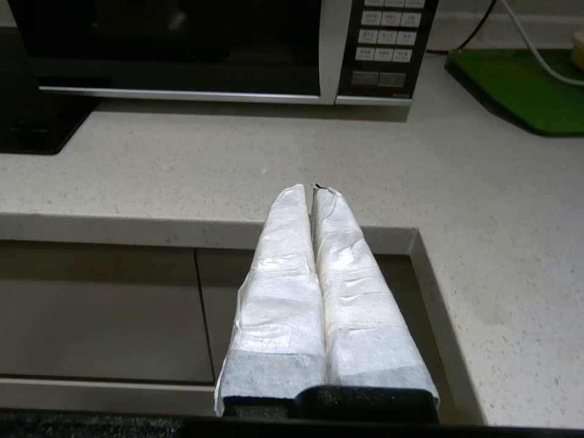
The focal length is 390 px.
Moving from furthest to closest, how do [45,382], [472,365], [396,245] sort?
[45,382] → [396,245] → [472,365]

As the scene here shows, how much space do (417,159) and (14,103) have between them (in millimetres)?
533

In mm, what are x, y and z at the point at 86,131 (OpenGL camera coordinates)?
(-263, 111, -482)

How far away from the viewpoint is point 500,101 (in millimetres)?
570

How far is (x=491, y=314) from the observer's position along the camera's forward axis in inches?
12.13

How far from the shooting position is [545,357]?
28.2 centimetres

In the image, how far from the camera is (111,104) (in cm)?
53.2

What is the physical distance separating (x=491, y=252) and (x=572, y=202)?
0.135 m

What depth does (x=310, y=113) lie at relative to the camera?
1.769 ft

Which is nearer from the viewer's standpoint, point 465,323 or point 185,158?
point 465,323

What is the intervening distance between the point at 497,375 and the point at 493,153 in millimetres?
289

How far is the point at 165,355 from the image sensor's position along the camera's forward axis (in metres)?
0.569

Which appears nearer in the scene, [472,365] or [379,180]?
[472,365]

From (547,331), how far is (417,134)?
0.908 ft

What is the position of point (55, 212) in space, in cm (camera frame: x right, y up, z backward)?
(-23.4, 0.6, -37.1)

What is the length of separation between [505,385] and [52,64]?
0.571m

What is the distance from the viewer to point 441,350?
31.0cm

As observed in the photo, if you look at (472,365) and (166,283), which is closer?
(472,365)

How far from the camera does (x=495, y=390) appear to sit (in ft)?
0.857

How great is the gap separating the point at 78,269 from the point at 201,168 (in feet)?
0.590

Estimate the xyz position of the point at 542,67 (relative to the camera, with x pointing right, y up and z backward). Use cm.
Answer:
(43.1, 26.1, -69.3)

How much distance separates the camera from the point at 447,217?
385mm

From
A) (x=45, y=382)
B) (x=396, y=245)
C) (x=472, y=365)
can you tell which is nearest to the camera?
(x=472, y=365)
